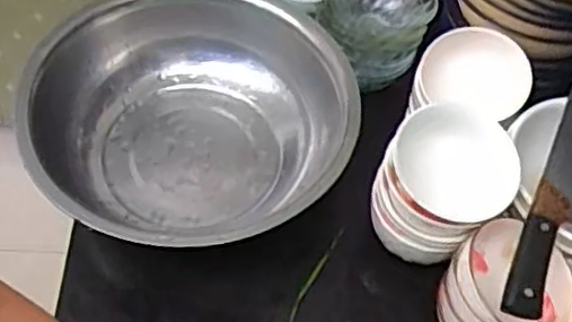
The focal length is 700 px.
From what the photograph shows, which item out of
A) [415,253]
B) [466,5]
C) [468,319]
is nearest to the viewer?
[468,319]

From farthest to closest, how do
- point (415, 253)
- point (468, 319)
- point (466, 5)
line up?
point (466, 5) → point (415, 253) → point (468, 319)

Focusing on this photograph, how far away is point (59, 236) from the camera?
1.65m

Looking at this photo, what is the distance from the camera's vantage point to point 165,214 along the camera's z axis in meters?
0.75

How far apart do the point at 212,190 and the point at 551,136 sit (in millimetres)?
352

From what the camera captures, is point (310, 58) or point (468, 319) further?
point (310, 58)

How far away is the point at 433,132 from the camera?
666 millimetres

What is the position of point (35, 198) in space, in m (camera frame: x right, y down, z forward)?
(-0.593, 0.088, 1.638)

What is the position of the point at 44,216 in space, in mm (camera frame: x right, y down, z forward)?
(-575, 132, 1647)

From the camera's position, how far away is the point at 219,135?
0.81 metres

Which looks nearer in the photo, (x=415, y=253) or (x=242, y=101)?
(x=415, y=253)

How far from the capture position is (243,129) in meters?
0.81

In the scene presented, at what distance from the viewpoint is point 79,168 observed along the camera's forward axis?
0.71 metres

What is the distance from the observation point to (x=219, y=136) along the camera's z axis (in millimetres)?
805

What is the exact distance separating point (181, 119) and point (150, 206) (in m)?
0.12

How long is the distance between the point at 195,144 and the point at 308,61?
157 mm

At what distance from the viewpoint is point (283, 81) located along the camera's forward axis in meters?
0.80

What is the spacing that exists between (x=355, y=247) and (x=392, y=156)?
5.60 inches

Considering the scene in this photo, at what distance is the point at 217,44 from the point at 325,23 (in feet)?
0.41

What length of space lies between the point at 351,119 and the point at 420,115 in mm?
65

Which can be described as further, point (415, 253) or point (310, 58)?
point (310, 58)

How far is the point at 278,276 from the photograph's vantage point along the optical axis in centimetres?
73.4

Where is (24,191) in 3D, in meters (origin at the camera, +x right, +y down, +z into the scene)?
(-0.621, 0.072, 1.639)
